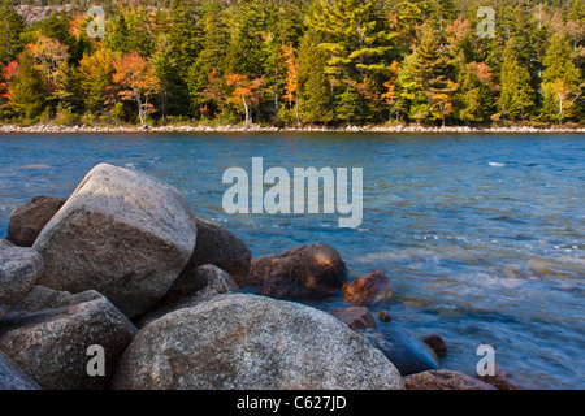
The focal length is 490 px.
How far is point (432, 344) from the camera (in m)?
5.254
